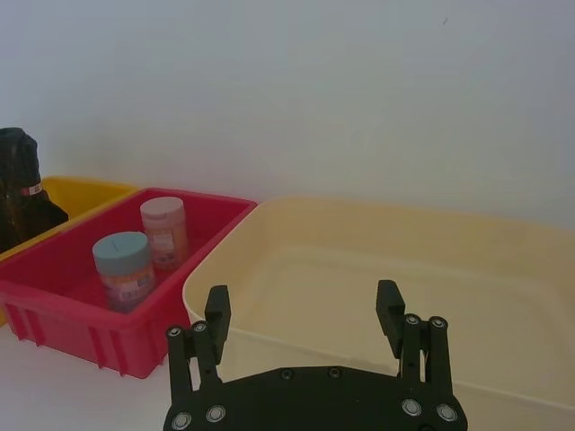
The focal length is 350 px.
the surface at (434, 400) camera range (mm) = 104
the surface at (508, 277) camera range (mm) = 374
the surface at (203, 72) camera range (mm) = 437
